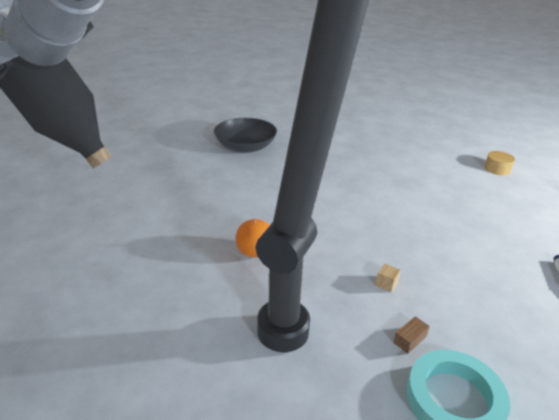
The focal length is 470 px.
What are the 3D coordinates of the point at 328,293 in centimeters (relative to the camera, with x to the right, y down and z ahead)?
(7.4, 12.6, 70.5)

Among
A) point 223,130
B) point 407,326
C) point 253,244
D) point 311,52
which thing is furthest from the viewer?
point 223,130

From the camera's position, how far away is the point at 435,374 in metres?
0.590

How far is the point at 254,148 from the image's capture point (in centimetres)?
103.2

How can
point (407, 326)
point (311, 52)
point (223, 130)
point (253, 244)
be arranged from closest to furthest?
point (311, 52) < point (407, 326) < point (253, 244) < point (223, 130)

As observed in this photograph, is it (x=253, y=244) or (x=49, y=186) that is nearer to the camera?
(x=253, y=244)

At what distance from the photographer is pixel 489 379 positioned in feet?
1.834

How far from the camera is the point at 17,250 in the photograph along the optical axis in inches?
30.28

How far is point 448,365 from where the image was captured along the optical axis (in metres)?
0.583

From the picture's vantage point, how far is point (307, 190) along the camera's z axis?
1.574 feet

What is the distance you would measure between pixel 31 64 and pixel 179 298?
363mm

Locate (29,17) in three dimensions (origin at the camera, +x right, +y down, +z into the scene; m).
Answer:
(-0.242, -0.186, 0.453)

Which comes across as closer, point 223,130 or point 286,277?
point 286,277

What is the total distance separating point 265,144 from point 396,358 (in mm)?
577

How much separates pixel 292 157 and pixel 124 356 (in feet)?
1.146

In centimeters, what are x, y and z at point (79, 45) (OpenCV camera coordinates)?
(-74.5, -60.8, 173.8)

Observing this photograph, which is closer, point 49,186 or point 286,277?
point 286,277

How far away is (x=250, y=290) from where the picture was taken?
707 millimetres

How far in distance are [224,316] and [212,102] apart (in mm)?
800

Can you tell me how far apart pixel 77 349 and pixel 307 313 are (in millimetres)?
303

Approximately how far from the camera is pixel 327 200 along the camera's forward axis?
915 mm

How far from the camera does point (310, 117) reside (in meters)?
0.430

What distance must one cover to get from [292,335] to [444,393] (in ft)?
0.644
